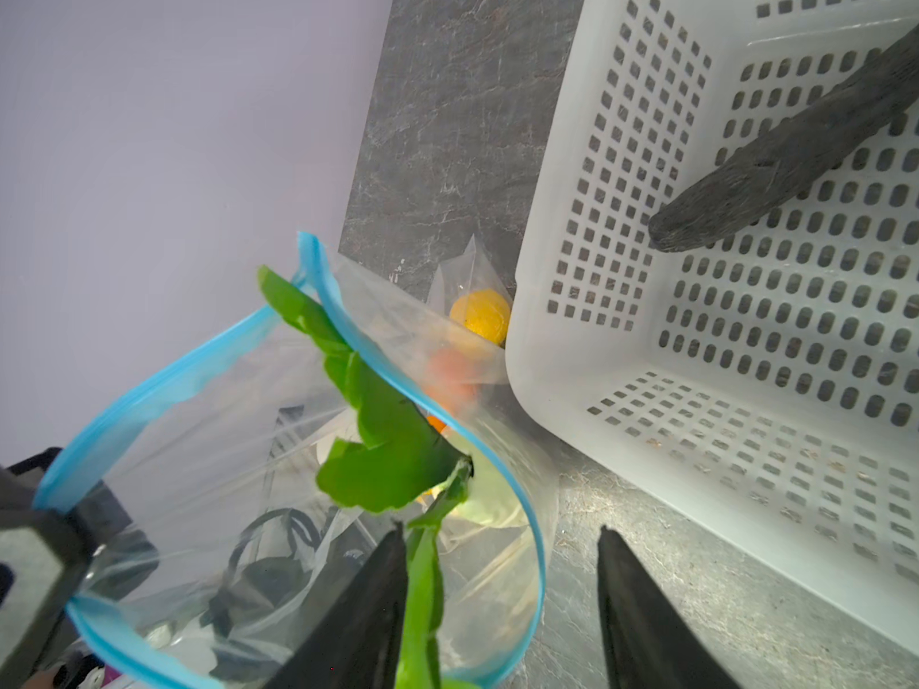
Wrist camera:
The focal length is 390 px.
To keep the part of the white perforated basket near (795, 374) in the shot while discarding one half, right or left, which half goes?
left

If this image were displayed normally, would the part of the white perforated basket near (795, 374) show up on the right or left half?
right

